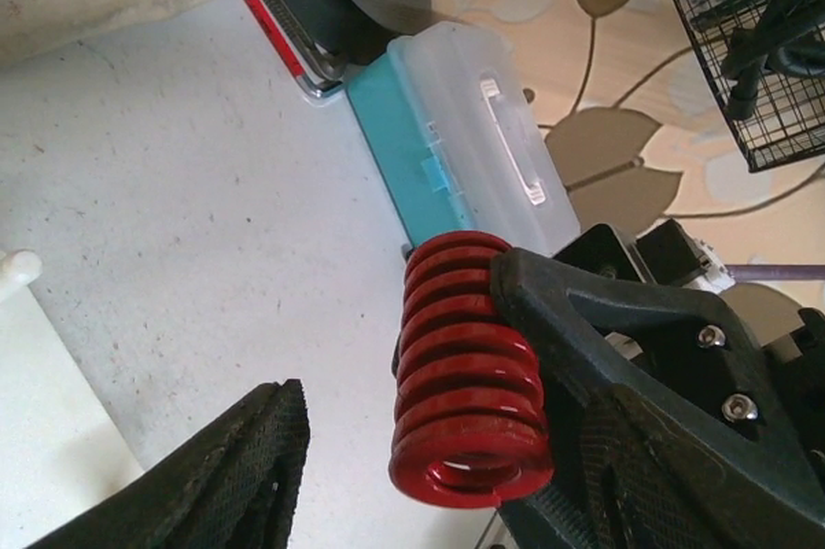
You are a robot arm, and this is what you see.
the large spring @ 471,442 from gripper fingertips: 0.4 in
